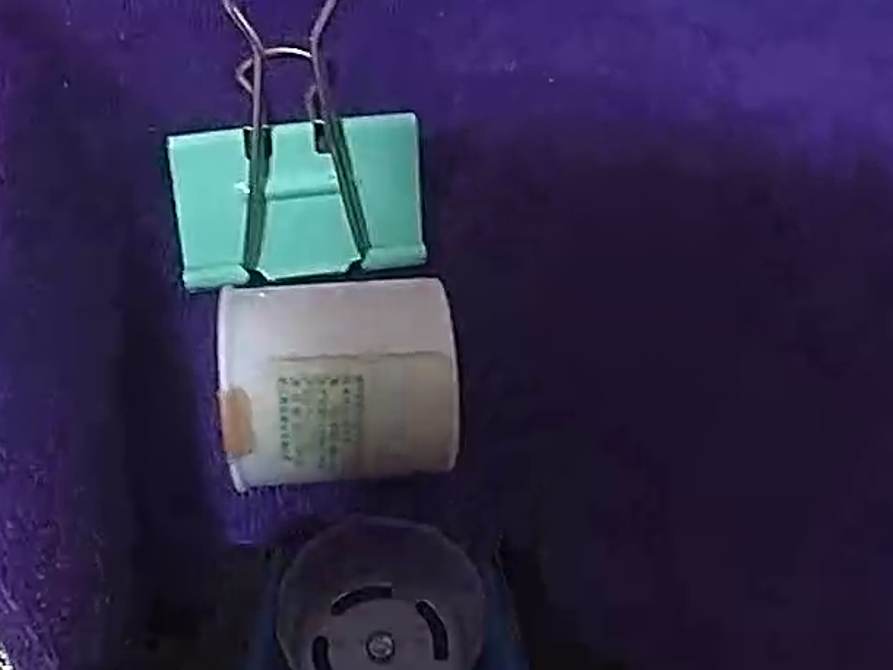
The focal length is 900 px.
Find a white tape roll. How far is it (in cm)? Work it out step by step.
Position in the image: (338, 381)
Edges: (219, 390), (456, 374)
Span in the image = sqrt((456 - 219)^2 + (390 - 374)^2) = 238 px
Actual span ≈ 3.1 cm
Depth = focal length * actual span / span in the image = 900 * 3.1 / 238 = 11.7 cm
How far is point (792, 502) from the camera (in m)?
0.135
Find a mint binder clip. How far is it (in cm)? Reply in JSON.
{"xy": [314, 196], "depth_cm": 14.5}
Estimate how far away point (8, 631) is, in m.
0.092
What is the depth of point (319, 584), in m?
0.113
